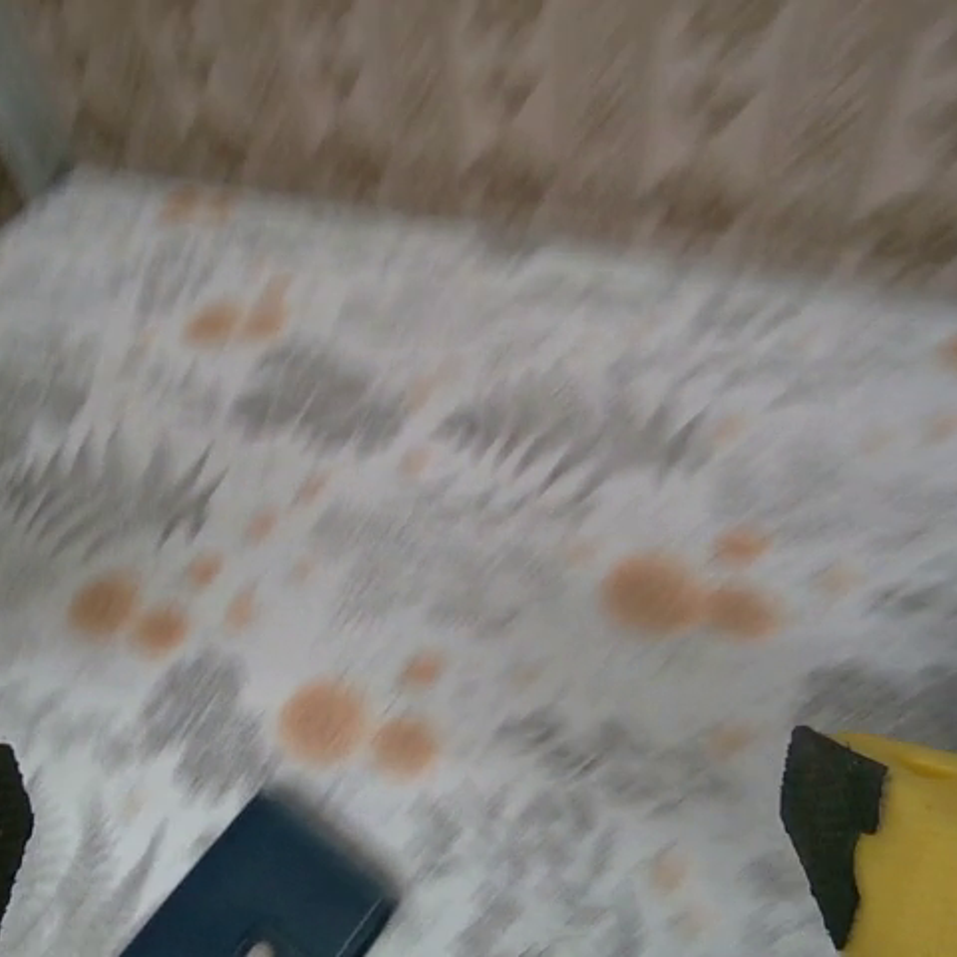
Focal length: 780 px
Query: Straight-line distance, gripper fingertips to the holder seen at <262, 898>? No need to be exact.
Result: 26 cm
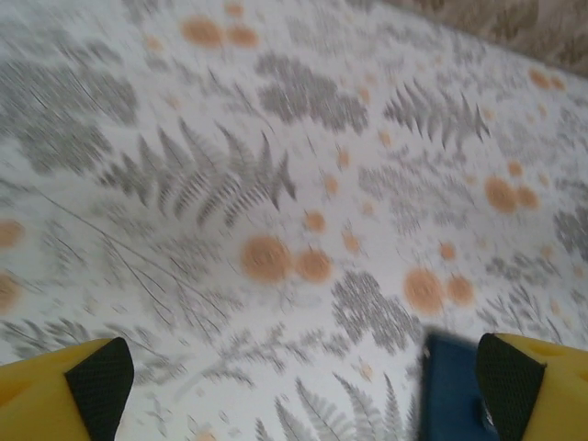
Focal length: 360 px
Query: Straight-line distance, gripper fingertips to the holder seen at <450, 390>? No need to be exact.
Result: 24 cm
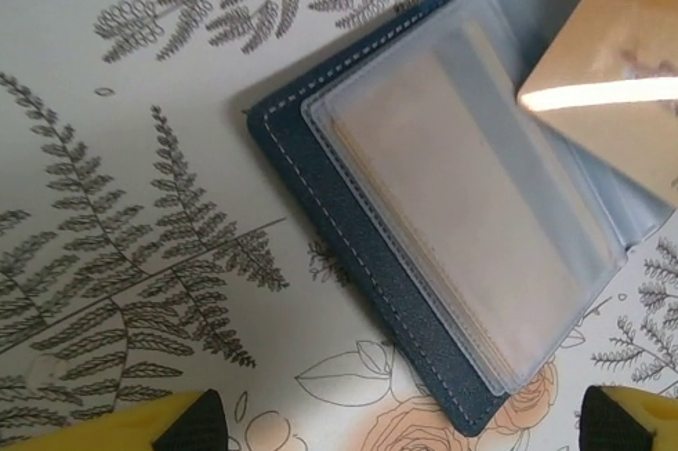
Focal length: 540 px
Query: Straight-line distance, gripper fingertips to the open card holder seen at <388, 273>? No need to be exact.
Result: 4 cm
